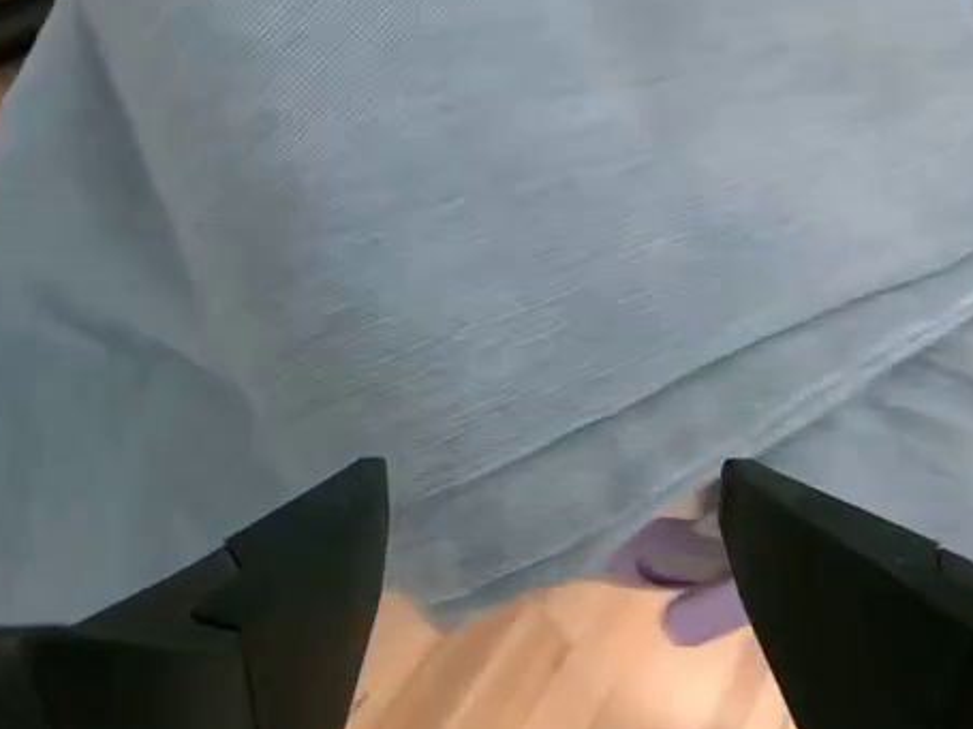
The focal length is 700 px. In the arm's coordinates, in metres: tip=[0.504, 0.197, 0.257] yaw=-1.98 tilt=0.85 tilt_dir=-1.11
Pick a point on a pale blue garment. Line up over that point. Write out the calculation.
Pale blue garment: pixel (512, 229)
Going straight down, the gripper lands at: (430, 499)
Offset right in the image ≈ 0.013 m
Offset up in the image ≈ 0.058 m
Image right, in the arm's axes = (cos(yaw), sin(yaw)) = (cos(-1.98), sin(-1.98)) = (-0.398, -0.917)
Image up, in the arm's axes = (-sin(yaw), cos(yaw)) = (0.917, -0.398)
Move = offset right * image right + offset up * image up = 0.013 * (-0.398, -0.917) + 0.058 * (0.917, -0.398) = (0.048, -0.035) m
New position = tip + move = (0.504, 0.197) + (0.048, -0.035) = (0.552, 0.162) m
Distance to move = sqrt(0.048^2 + (-0.035)^2) = 0.059 m
Already lined up (within 0.02 m)? 0.059 >= 0.02, so no
